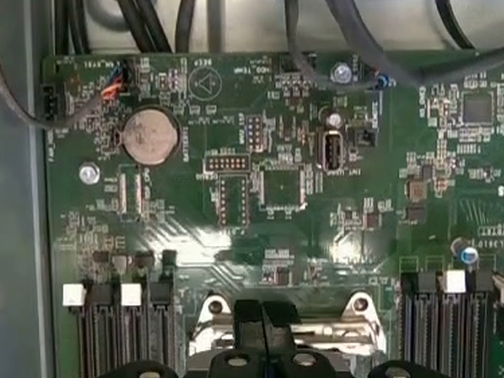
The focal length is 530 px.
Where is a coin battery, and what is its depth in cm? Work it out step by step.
Location: (148, 135)
Opposite edges: (130, 155), (171, 114)
Size in the image = sqrt((171 - 130)^2 + (155 - 114)^2) = 58 px
Actual size: about 2.1 cm
Depth = focal length * actual size / size in the image = 530 * 2.1 / 58 = 19.2 cm
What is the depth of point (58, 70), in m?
0.199
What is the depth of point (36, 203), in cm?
19.7
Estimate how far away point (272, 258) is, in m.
0.206
